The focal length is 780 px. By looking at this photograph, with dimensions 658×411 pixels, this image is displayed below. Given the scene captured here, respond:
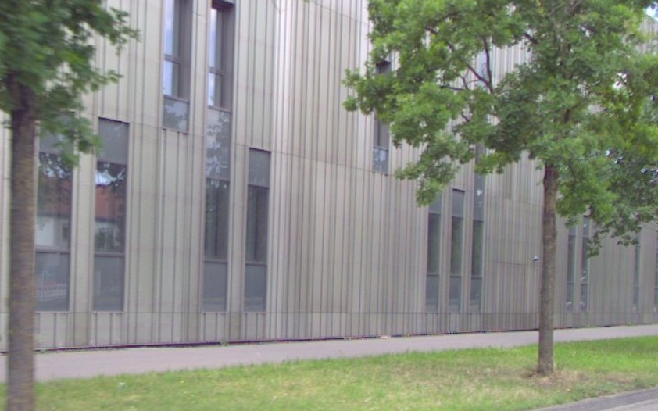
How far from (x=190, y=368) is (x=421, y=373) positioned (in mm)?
3884

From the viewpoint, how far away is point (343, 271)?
20585 mm

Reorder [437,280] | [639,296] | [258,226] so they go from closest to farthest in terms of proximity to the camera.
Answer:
[258,226] → [437,280] → [639,296]

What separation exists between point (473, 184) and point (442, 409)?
57.3 ft

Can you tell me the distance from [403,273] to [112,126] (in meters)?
10.5

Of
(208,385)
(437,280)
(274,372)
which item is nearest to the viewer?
(208,385)

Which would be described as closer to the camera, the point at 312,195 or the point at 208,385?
the point at 208,385

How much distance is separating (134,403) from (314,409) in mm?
2058

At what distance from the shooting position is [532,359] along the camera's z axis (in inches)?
636

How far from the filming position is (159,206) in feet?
51.7

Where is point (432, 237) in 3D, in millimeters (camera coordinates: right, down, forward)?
(3025, 987, 24531)

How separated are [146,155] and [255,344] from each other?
4658 mm

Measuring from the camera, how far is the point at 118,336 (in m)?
14.8

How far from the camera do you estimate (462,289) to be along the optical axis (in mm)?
25228

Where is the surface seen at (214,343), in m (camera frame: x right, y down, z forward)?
(-2.48, 2.90, 16.72)

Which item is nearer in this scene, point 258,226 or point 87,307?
point 87,307

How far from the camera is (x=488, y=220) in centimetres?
2656

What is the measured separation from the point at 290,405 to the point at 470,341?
13.1 metres

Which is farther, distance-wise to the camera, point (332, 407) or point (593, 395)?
point (593, 395)

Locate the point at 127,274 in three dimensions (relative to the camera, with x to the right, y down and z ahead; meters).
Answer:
(-3.99, 1.30, 15.09)

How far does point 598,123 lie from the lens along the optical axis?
14.7m

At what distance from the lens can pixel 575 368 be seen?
1473cm

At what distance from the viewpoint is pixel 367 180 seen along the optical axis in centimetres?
2153
